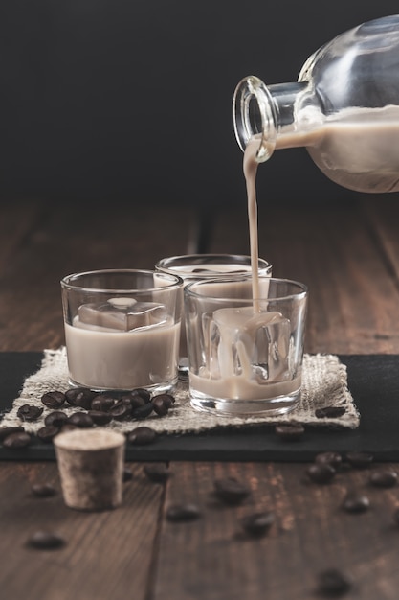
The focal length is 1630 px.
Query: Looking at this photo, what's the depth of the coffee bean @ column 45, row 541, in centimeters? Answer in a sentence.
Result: That's 59.1 cm.
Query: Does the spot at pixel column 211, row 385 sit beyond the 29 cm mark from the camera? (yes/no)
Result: Yes.
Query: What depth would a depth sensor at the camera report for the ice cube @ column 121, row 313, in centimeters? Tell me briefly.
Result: 75.3 cm.
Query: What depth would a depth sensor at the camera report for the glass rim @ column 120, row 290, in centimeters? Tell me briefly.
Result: Estimated at 75.1 cm.
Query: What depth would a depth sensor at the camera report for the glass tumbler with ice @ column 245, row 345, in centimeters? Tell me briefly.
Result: Depth: 71.7 cm.
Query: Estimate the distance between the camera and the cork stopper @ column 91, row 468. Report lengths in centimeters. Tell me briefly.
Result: About 62.4 cm.
